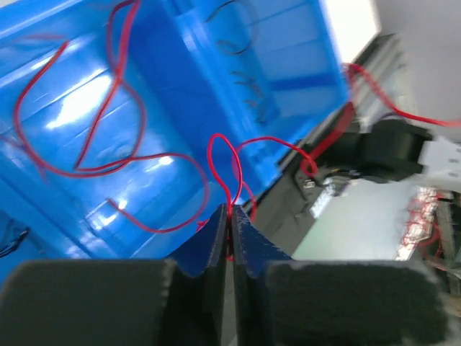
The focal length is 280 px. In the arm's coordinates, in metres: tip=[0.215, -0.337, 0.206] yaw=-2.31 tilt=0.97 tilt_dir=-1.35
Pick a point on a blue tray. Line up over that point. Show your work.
Blue tray: at (197, 90)
Where the gripper would land: (119, 175)
Offset right in the picture ≈ 0.041 m
Offset up in the picture ≈ 0.077 m
Picture right, in the arm's axes = (cos(yaw), sin(yaw)) = (cos(-2.31), sin(-2.31)) = (-0.674, -0.739)
Picture up, in the arm's axes = (-sin(yaw), cos(yaw)) = (0.739, -0.674)
Move = offset right × picture right + offset up × picture up = 0.041 × (-0.674, -0.739) + 0.077 × (0.739, -0.674) = (0.029, -0.082) m
Goal = tip + move = (0.215, -0.337) + (0.029, -0.082) = (0.244, -0.419) m
Distance to move = √(0.029² + (-0.082)²) = 0.087 m
Already lined up (within 0.02 m)? 0.087 ≥ 0.02, so no
